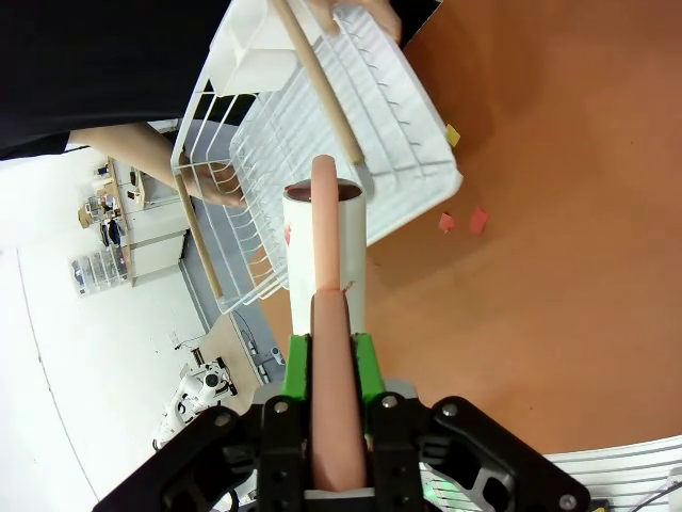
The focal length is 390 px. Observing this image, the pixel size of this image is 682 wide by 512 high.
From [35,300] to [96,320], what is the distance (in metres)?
1.001

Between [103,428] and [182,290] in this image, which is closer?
[103,428]

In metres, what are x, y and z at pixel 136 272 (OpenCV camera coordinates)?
(-3.195, 0.134, 5.456)

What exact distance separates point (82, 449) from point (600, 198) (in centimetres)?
565.4

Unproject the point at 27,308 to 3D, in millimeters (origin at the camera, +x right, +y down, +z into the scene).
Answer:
(-4415, 630, 4114)

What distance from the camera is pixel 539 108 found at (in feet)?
1.167

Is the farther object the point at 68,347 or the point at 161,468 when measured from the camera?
the point at 68,347

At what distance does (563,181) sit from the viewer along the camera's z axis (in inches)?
14.19

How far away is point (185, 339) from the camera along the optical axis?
5418 millimetres

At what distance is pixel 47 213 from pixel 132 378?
103.06 inches

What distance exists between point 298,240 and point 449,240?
36.1 centimetres

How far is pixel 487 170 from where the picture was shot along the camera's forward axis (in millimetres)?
435

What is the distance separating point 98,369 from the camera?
4457mm

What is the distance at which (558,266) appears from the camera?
1.279 feet

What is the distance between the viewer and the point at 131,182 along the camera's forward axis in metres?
4.336

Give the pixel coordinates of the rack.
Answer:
[352,118]

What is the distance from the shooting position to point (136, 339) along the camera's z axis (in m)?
4.979

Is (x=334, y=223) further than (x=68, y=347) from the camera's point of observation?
No
